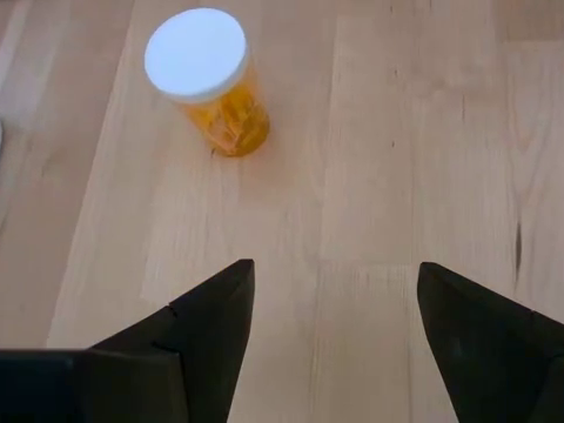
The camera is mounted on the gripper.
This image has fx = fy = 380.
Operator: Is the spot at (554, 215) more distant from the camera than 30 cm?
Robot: No.
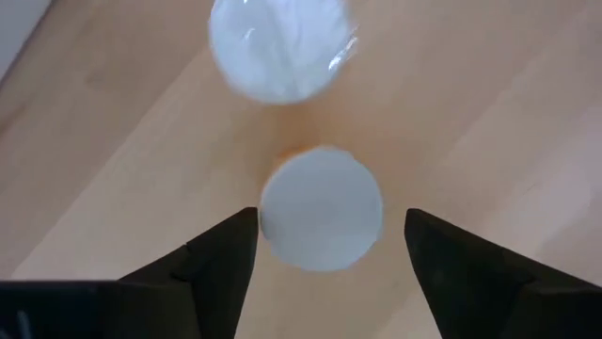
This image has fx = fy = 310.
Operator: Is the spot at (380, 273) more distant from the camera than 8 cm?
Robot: Yes.
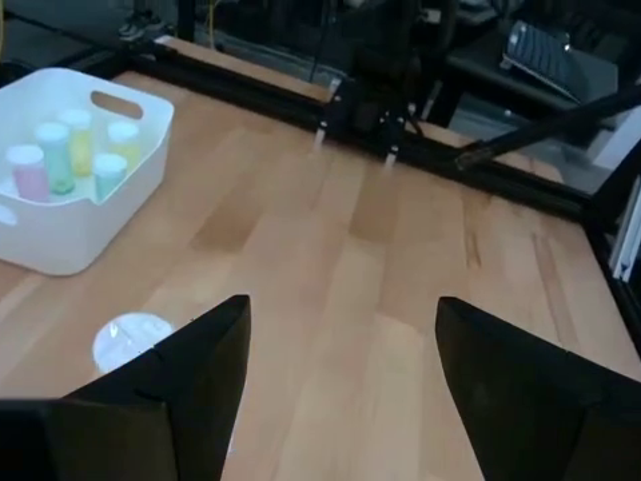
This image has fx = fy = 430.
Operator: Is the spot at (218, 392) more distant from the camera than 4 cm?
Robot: Yes.
